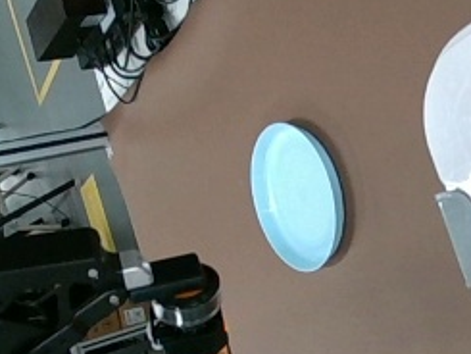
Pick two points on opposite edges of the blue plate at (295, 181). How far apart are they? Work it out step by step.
Actual size ≈ 18.5 cm
Opposite edges: (280, 124), (316, 270)
Size in pixels = √((316 − 280)² + (270 − 124)²) = 150 px
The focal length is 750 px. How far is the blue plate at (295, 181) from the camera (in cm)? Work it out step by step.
Distance from the camera = focal length × actual size ÷ size in pixels = 750 × 18.5 ÷ 150 = 92.5 cm
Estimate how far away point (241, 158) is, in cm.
103.8
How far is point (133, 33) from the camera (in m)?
1.209
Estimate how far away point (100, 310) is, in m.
0.355
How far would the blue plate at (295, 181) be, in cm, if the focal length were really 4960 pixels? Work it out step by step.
Distance from the camera = focal length × actual size ÷ size in pixels = 4960 × 18.5 ÷ 150 = 611.7 cm
